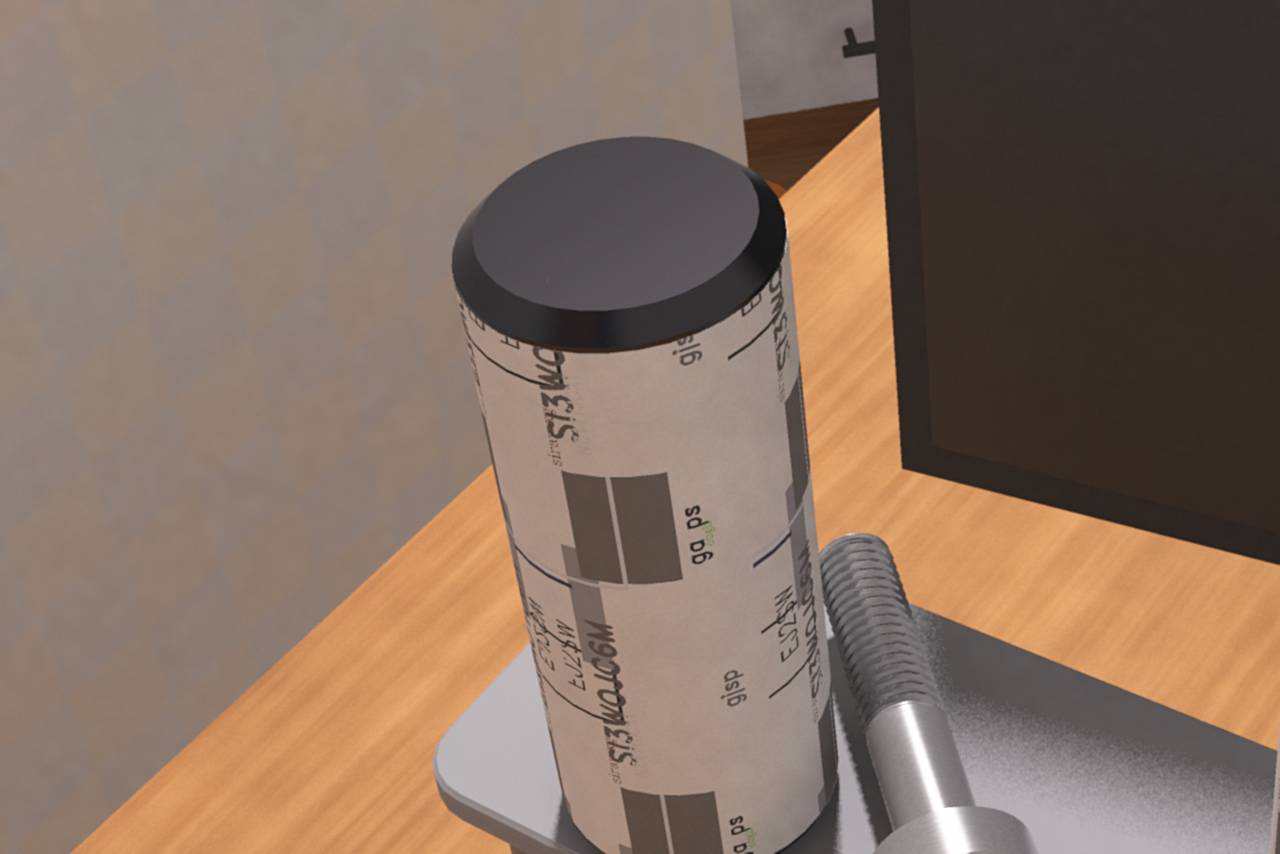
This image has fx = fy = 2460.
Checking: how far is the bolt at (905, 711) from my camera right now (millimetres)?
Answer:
448
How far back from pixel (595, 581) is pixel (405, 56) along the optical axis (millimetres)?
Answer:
692
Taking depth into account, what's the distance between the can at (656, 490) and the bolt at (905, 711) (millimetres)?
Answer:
88
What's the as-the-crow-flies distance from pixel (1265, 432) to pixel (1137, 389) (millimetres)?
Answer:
30
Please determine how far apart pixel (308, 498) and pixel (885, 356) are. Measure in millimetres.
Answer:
410
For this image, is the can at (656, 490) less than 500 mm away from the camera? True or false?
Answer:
True
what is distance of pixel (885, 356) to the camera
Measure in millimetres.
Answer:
812
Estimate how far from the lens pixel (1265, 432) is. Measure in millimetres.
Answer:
553
